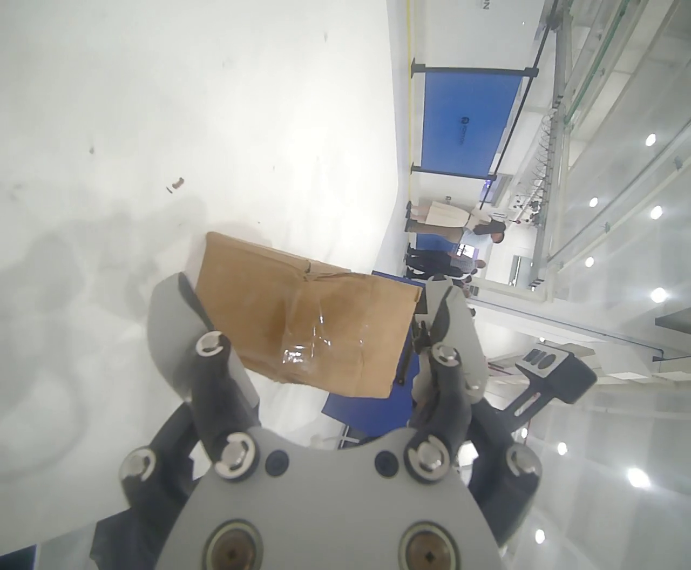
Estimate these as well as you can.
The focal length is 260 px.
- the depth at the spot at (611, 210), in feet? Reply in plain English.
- The distance between the lens and the spot at (611, 210) is 13.3 feet.
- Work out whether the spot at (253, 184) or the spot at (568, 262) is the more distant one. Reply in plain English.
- In this photo, of the spot at (253, 184) and the spot at (568, 262), the more distant one is the spot at (568, 262).
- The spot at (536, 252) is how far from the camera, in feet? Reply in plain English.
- The camera is separated from the spot at (536, 252) by 18.1 feet.
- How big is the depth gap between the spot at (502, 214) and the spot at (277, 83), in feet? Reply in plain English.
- The spot at (502, 214) is more remote from the camera than the spot at (277, 83) by 18.3 feet.
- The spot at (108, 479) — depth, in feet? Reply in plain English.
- The range from the camera to the spot at (108, 479) is 0.5 feet.
